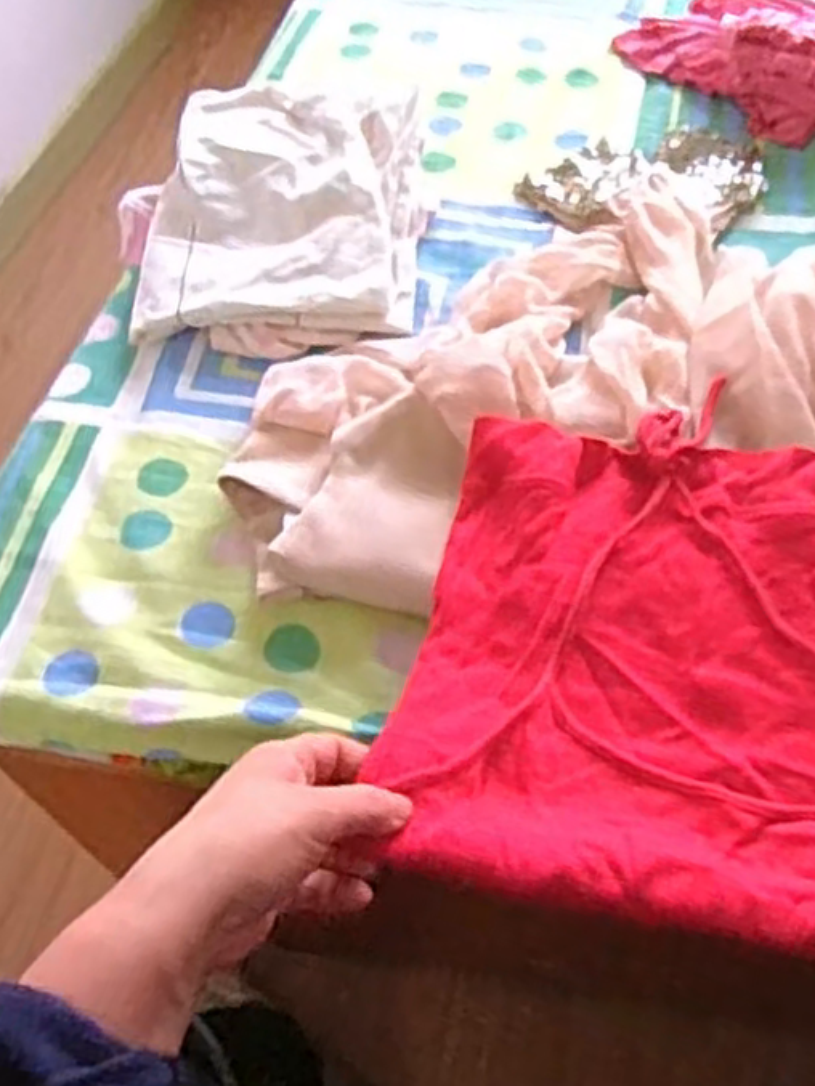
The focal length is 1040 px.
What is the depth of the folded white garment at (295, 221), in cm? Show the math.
Edge pixels: (123, 221), (428, 221)
Physical size ~ 24.5 cm
Size in the image = 428 - 123 = 305 px
Distance from the camera = focal length * physical size / size in the image = 1040 * 24.5 / 305 = 83.5 cm
